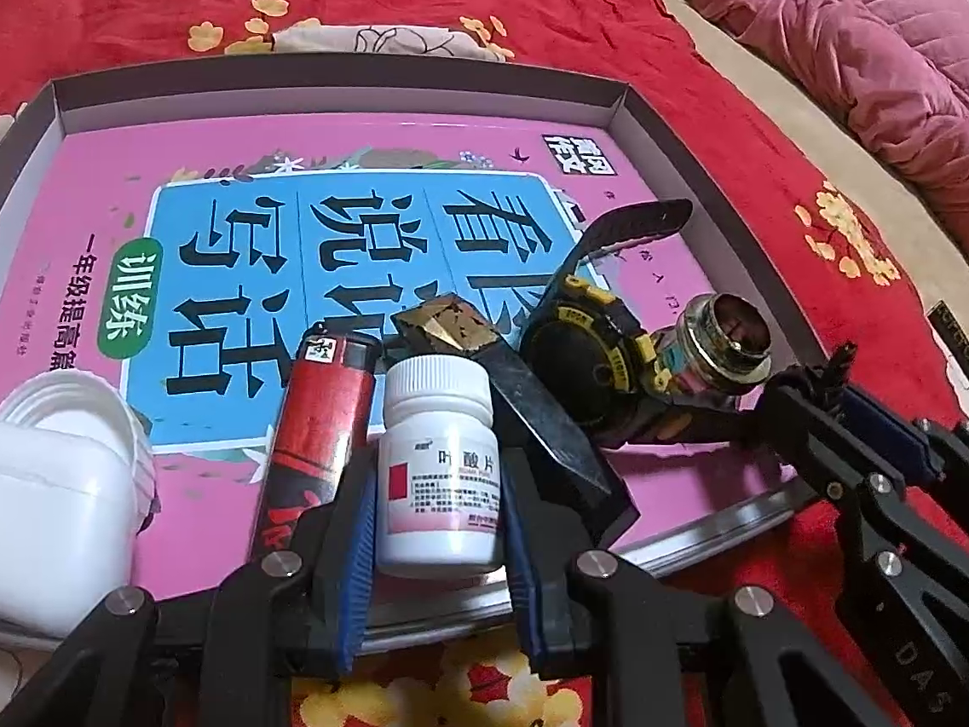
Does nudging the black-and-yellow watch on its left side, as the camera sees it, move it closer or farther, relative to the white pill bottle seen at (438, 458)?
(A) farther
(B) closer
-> A
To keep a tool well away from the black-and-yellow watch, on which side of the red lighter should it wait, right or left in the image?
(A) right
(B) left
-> B
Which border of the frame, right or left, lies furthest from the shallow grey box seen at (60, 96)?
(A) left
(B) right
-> B
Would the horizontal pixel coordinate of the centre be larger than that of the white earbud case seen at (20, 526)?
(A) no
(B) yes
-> B
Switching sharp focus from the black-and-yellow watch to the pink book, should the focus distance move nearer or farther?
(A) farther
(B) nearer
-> A
